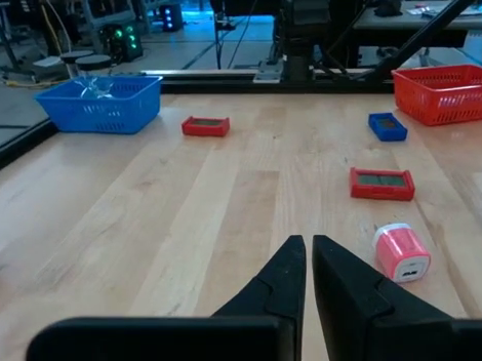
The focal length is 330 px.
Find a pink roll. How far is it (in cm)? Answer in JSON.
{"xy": [401, 252], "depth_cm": 23.6}
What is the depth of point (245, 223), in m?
0.311
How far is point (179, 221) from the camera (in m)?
0.317
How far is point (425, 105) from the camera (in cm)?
46.6
